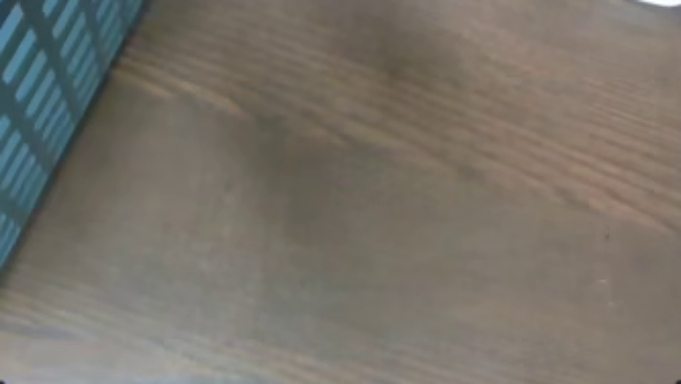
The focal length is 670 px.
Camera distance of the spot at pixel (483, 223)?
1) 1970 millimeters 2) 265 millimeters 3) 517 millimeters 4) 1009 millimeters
3

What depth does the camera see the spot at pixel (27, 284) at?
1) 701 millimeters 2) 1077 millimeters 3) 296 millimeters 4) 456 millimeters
4

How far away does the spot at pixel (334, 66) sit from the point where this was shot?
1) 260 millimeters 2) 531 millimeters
2

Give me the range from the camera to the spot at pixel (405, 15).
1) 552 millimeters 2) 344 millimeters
1

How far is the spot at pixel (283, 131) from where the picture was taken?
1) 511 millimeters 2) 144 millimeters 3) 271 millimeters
1

